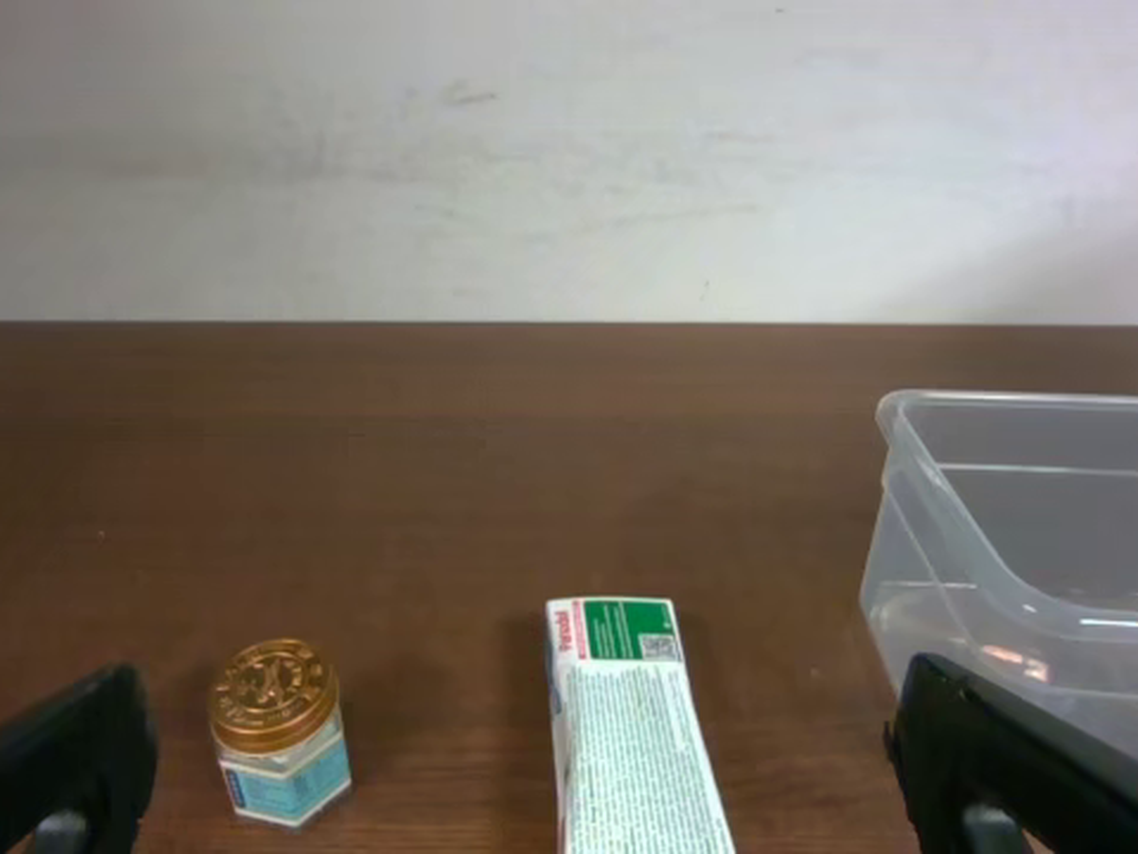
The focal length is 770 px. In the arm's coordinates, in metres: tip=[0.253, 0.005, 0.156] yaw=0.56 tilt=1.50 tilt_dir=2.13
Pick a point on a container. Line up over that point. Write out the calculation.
Container: pixel (1098, 546)
Spot straight below the gripper: below the image
Gap right in the image ≈ 0.255 m
Gap up in the image ≈ 0.201 m
Image right, in the arm's axes = (cos(yaw), sin(yaw)) = (cos(0.56), sin(0.56)) = (0.847, 0.531)
Image up, in the arm's axes = (-sin(yaw), cos(yaw)) = (-0.531, 0.847)
Move = gap right × image right + gap up × image up = 0.255 × (0.847, 0.531) + 0.201 × (-0.531, 0.847) = (0.109, 0.306) m
New position = tip + move = (0.253, 0.005) + (0.109, 0.306) = (0.362, 0.311) m
Distance to move = √(0.109² + 0.306²) = 0.325 m
Lined up before moving (within 0.02 m)? 0.325 ≥ 0.02, so no
